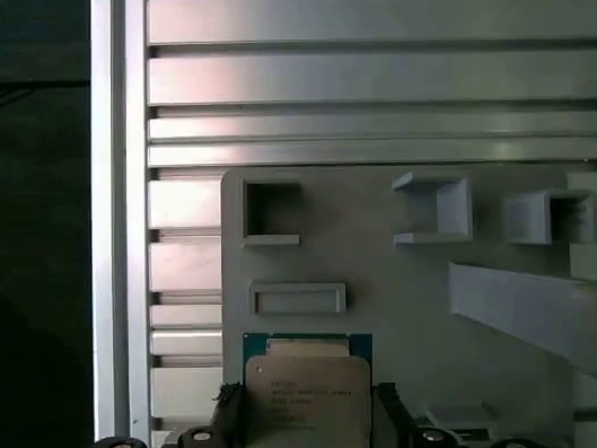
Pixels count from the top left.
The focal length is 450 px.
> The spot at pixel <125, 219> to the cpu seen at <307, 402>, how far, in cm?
Close to 18.7 centimeters.
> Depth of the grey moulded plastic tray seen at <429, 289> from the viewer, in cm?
28.2 centimeters from the camera.
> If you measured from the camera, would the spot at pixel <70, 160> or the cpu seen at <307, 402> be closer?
The cpu seen at <307, 402> is closest.
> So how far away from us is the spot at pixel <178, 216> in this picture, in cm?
About 28.4 centimeters from the camera.
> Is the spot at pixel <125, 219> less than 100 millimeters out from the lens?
no
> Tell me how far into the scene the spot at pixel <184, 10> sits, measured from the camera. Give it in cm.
Around 28.8 centimeters.
